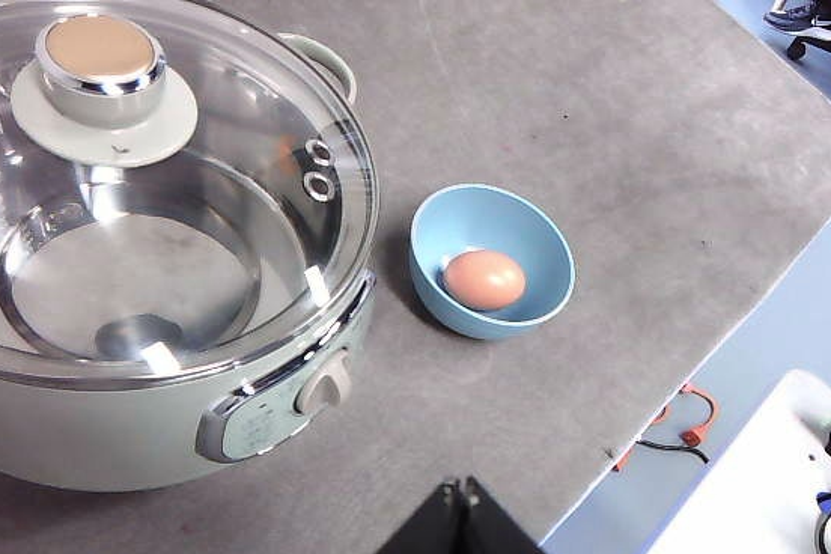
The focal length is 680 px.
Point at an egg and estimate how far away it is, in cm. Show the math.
Pixel: (483, 279)
Endpoints: (443, 280), (524, 280)
Size in the image = 524 - 443 = 81 px
Real size ≈ 5.6 cm
Depth = focal length × real size / size in the image = 680 × 5.6 / 81 = 47.0 cm
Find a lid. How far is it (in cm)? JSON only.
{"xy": [188, 226], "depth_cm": 42.2}
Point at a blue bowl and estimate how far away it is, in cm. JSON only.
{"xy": [470, 217], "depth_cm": 49.8}
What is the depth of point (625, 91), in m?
0.695
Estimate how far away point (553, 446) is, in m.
0.469
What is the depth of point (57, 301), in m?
0.383
